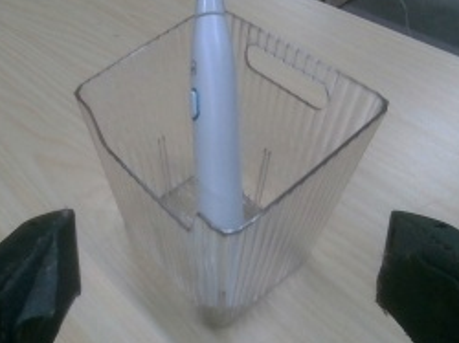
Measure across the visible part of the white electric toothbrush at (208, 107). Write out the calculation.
True size ≈ 2.3 cm
Endpoints: (191, 108), (237, 106)
Size in pixels = √((237 - 191)² + (108 - 106)²) = 46 px
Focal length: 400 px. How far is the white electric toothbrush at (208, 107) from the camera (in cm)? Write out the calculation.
Distance from the camera = focal length · true size / size in pixels = 400 · 2.3 / 46 = 20.0 cm
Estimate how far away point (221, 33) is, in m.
0.19
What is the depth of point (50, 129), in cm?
32.2
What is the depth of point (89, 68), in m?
0.37
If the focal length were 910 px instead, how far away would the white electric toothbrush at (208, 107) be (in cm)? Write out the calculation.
Distance from the camera = focal length · true size / size in pixels = 910 · 2.3 / 46 = 45.5 cm
